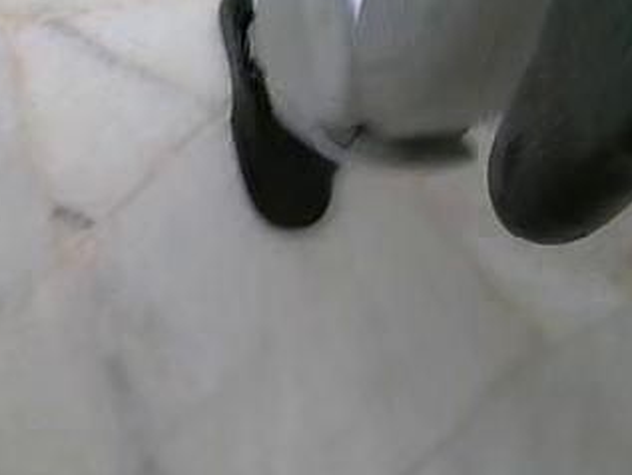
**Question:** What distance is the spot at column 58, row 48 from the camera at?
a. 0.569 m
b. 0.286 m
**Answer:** a

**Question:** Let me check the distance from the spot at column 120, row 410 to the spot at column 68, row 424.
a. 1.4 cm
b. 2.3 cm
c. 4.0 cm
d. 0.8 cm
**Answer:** c

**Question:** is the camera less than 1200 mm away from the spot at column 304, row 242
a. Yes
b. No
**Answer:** a

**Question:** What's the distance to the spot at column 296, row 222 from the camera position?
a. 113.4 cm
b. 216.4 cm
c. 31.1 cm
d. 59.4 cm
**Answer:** d

